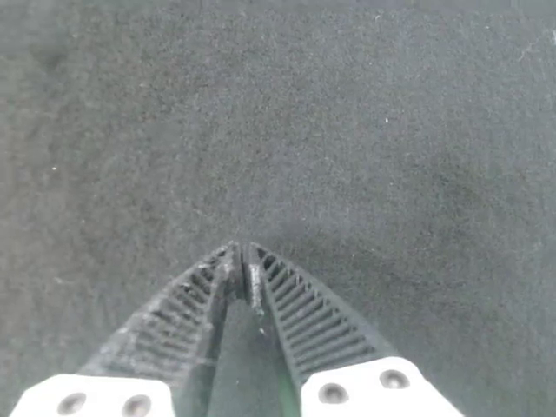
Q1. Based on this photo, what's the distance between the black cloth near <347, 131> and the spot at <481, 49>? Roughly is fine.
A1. About 8 cm.

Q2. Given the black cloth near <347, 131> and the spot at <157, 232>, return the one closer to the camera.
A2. The spot at <157, 232>.

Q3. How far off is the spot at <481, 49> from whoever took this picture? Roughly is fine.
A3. About 19 cm.

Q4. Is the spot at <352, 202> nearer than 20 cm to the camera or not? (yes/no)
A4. Yes.

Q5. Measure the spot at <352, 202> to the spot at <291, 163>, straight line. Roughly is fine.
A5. About 3 cm.

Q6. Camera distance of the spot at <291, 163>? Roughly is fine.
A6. About 16 cm.

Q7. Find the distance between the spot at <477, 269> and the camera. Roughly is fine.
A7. About 17 cm.

